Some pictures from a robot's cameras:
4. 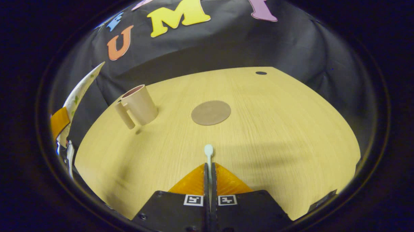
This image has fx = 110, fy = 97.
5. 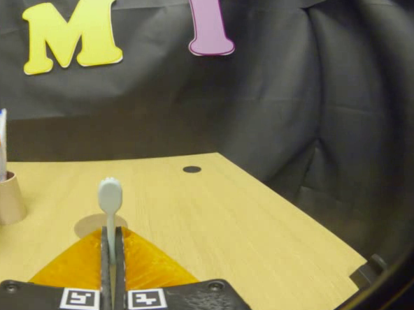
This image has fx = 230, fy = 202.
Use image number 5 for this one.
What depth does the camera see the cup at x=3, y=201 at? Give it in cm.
22.8 cm
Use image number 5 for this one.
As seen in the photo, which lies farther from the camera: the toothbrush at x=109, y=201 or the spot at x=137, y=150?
the spot at x=137, y=150
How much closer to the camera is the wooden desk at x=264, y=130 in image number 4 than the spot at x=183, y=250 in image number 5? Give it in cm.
11.2 cm
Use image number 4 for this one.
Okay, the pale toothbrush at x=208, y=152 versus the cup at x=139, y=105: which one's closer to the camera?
the pale toothbrush
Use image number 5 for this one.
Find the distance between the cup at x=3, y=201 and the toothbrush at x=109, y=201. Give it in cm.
26.4 cm
